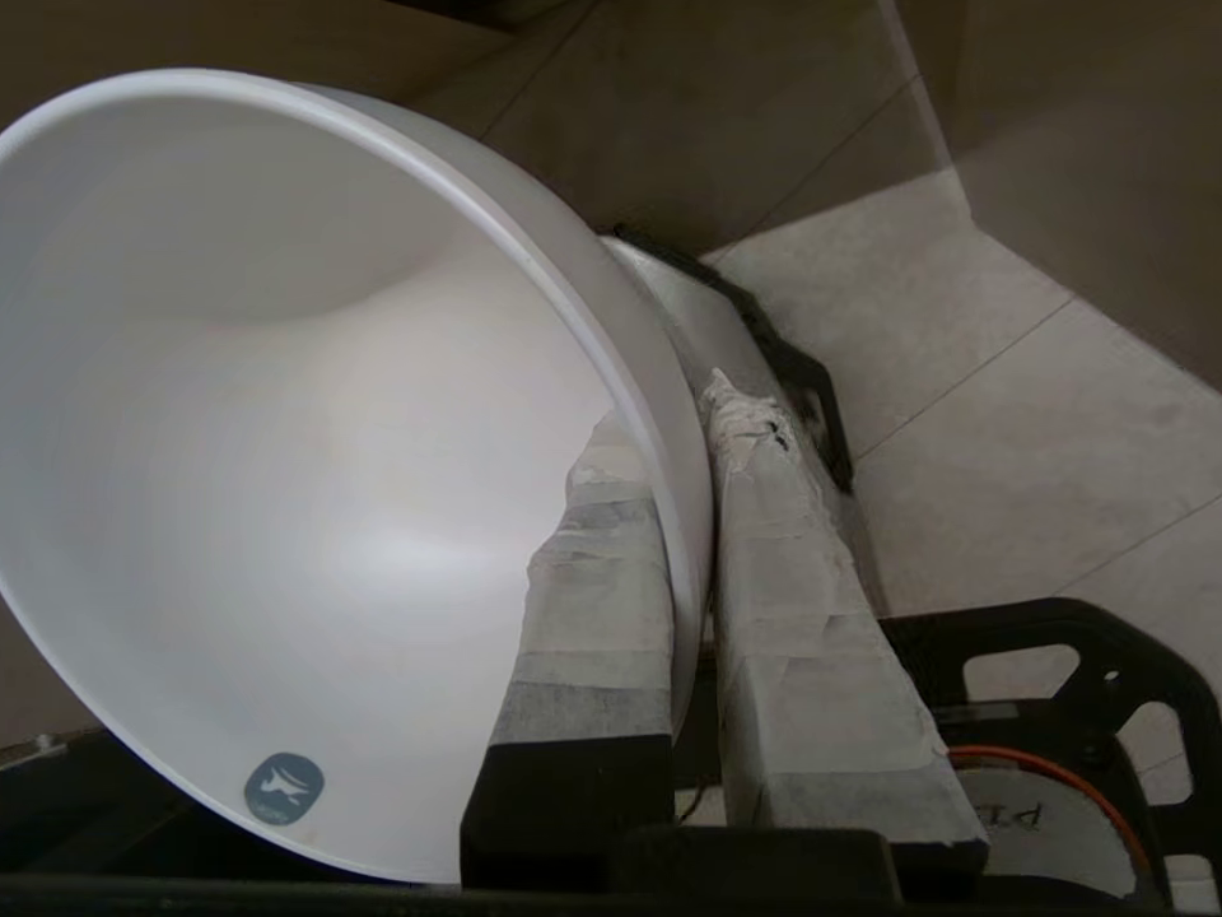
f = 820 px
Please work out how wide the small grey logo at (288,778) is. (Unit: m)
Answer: 0.012 metres
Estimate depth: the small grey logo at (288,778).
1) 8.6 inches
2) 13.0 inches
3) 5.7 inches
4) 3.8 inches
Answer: 3)
